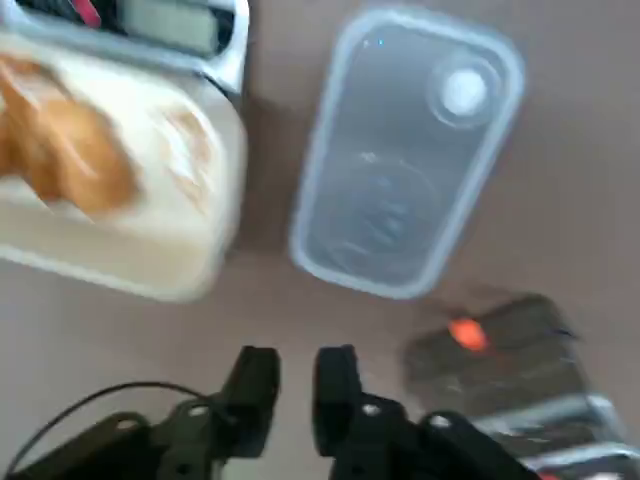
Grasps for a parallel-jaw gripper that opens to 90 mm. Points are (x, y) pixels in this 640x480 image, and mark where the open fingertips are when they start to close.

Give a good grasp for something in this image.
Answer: [[448, 331], [485, 305]]

